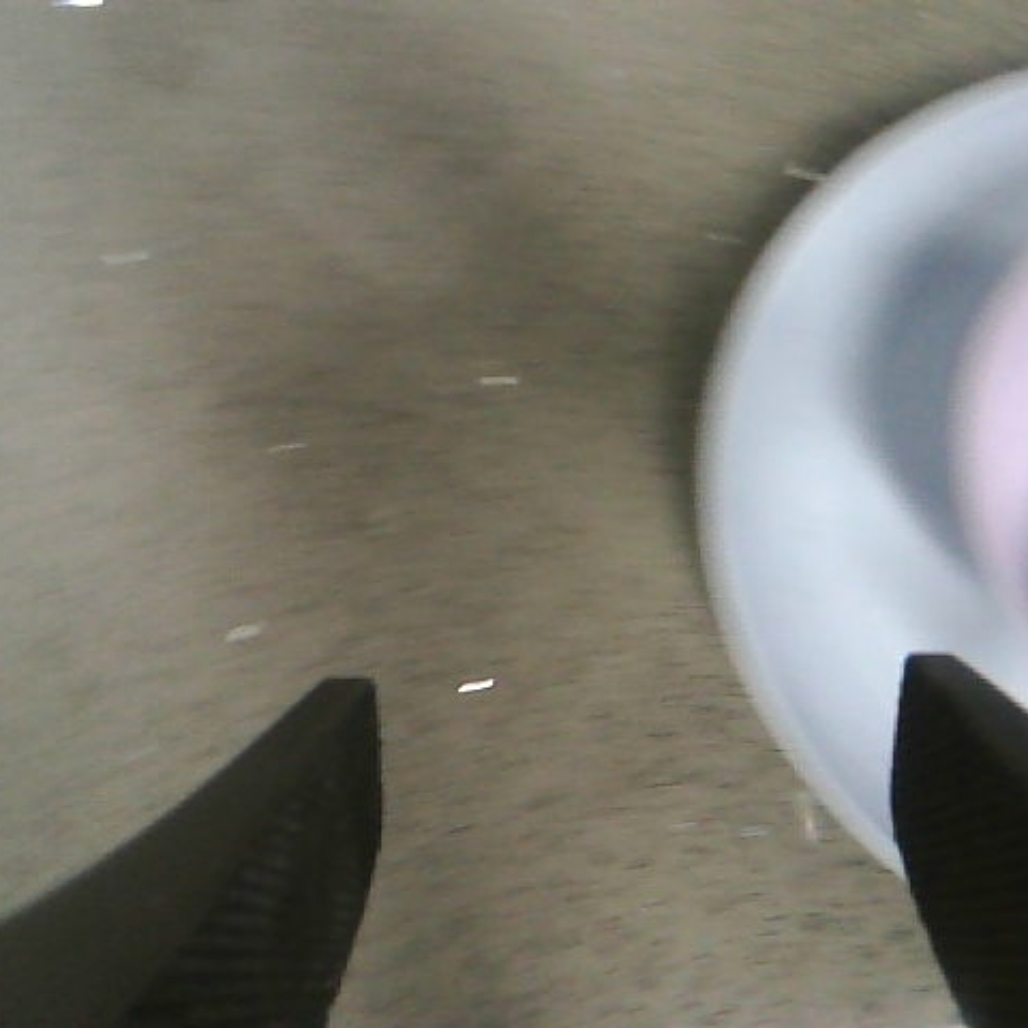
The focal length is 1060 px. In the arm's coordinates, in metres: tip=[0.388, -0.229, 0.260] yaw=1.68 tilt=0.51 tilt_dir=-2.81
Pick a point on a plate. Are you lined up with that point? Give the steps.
Plate: at (838, 562)
Spot straight below the gripper: (697, 653)
Gap right in the picture ≈ 0.038 m
Gap up in the picture ≈ 0.025 m
Picture right, in the arm's axes = (cos(yaw), sin(yaw)) = (cos(1.68), sin(1.68)) = (-0.109, 0.994)
Picture up, in the arm's axes = (-sin(yaw), cos(yaw)) = (-0.994, -0.109)
Move = gap right × picture right + gap up × picture up = 0.038 × (-0.109, 0.994) + 0.025 × (-0.994, -0.109) = (-0.029, 0.035) m
Goal = tip + move = (0.388, -0.229) + (-0.029, 0.035) = (0.359, -0.194) m
Distance to move = √((-0.029)² + 0.035²) = 0.045 m
Lined up (within 0.02 m)? 0.045 ≥ 0.02, so no
